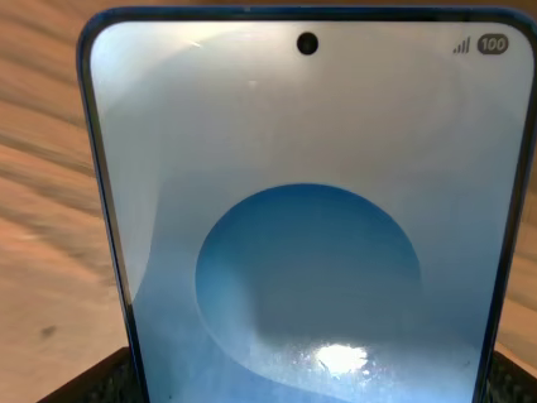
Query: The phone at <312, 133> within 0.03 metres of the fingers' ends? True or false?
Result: false
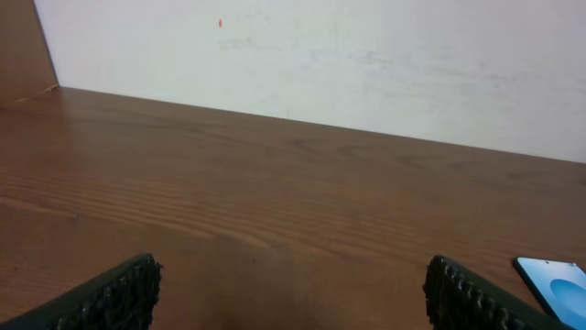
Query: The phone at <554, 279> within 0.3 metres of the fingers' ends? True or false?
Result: false
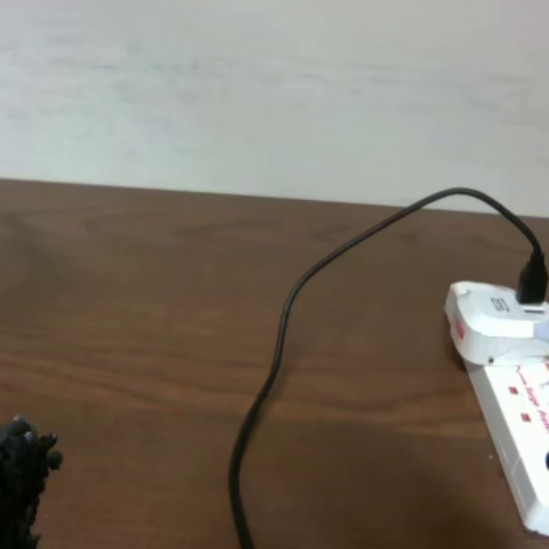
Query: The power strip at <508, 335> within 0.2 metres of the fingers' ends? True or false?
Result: false
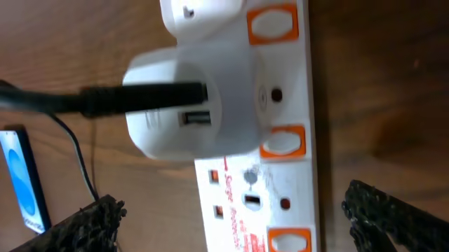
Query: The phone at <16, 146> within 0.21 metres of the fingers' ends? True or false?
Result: false
